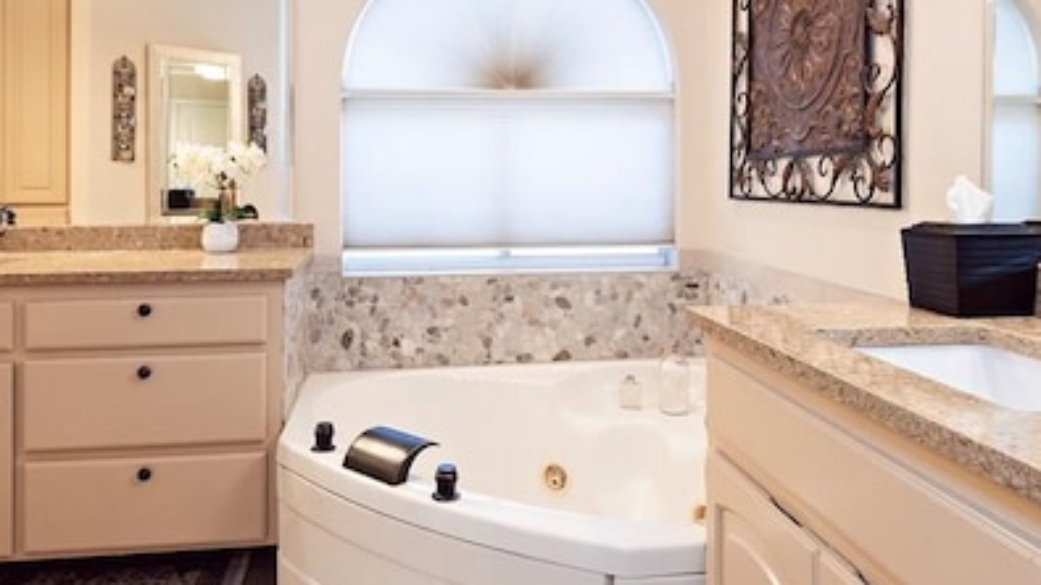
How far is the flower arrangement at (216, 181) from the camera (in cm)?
313.6
